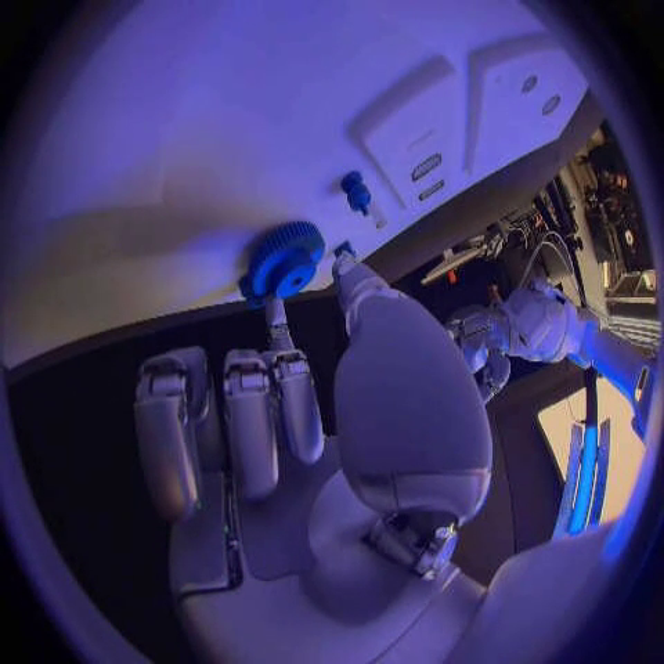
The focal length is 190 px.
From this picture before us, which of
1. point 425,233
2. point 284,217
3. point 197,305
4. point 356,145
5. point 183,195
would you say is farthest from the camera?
point 425,233

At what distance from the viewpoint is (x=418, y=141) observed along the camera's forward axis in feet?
0.24

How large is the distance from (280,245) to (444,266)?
1.53 metres

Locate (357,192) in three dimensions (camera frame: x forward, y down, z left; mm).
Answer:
(96, -64, -17)

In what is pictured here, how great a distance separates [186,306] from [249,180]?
0.372 feet

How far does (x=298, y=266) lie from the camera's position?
0.406 ft

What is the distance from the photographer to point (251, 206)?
0.275ft

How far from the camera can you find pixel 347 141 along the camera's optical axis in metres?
0.07

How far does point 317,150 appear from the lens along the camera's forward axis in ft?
0.23

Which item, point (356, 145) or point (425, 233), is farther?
point (425, 233)

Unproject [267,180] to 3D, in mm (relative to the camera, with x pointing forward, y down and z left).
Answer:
(74, -57, 28)

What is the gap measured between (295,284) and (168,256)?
8.9 centimetres

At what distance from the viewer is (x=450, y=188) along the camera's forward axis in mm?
137

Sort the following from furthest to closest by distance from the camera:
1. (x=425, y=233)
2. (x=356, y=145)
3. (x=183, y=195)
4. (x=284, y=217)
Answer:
(x=425, y=233)
(x=284, y=217)
(x=356, y=145)
(x=183, y=195)

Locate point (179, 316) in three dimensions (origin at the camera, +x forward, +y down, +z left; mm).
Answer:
(138, -11, 135)

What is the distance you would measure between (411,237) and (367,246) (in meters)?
0.09

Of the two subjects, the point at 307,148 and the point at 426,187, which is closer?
the point at 307,148

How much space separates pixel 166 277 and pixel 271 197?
0.08 m

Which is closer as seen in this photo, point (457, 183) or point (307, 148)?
point (307, 148)

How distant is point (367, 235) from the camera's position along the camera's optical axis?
0.610ft

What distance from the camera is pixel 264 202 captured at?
3.41 inches

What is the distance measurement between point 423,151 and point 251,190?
9.7cm

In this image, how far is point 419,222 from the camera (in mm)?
203
